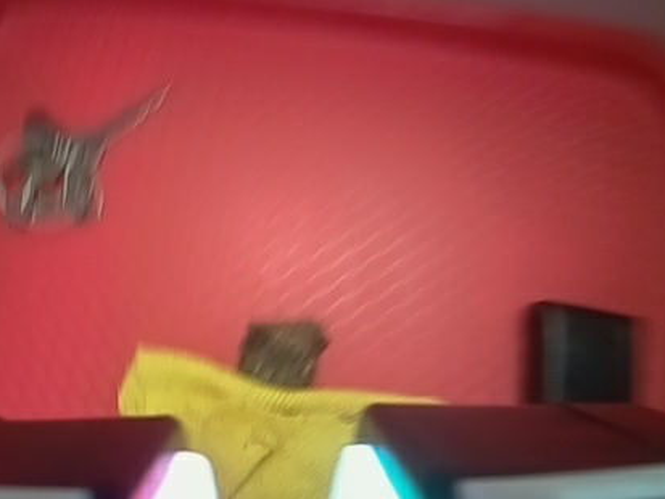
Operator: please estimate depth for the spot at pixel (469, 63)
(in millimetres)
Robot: In this image, the depth of the spot at pixel (469, 63) is roughly 311 millimetres.
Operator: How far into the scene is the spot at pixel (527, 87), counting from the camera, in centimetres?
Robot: The spot at pixel (527, 87) is at a depth of 31.1 centimetres.
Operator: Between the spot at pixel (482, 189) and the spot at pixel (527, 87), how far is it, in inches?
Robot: The spot at pixel (527, 87) and the spot at pixel (482, 189) are 2.6 inches apart.
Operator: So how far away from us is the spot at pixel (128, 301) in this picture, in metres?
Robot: The camera sees the spot at pixel (128, 301) at a depth of 0.273 metres.
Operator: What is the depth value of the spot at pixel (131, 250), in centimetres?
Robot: The range from the camera to the spot at pixel (131, 250) is 27.8 centimetres.
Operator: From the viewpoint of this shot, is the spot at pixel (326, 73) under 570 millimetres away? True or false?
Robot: True
